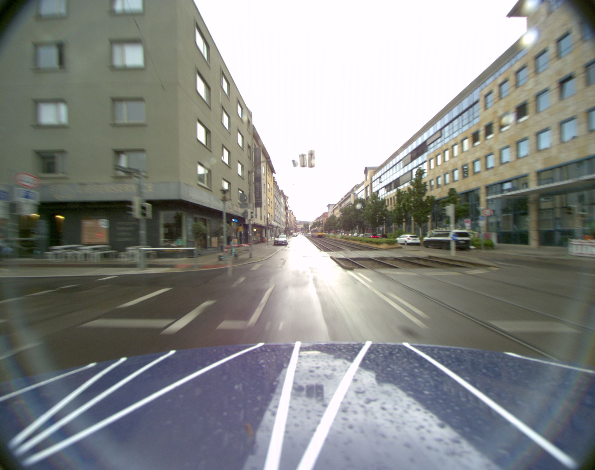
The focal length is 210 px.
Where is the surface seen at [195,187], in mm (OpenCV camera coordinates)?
(-6640, -3172, 13380)

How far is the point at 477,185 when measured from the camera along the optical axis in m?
24.2

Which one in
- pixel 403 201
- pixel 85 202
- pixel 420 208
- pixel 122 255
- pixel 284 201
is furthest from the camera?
pixel 284 201

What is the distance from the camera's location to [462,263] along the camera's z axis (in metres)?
10.5

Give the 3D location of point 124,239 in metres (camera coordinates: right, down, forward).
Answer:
(-10.39, 0.10, 12.45)

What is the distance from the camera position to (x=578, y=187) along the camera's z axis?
15447mm

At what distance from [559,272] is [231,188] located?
67.5ft

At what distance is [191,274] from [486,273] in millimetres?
11359

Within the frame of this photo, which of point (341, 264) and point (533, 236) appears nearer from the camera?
point (341, 264)

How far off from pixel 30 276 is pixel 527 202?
3353 centimetres

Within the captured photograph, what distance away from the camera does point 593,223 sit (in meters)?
14.7

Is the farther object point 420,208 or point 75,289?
point 420,208

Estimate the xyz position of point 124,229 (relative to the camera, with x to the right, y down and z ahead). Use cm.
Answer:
(-1038, -45, 1242)

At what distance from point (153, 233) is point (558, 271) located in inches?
755

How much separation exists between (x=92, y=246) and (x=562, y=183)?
3096 centimetres

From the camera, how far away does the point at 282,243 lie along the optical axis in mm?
28906

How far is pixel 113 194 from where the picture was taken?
38.4 feet

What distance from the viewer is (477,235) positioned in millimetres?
20798

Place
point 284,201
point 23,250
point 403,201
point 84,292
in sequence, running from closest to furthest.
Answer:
point 84,292, point 23,250, point 403,201, point 284,201

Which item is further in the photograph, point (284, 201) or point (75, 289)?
point (284, 201)

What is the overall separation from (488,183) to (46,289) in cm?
3366

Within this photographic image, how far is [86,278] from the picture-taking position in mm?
7696

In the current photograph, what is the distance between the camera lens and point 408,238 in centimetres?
2799
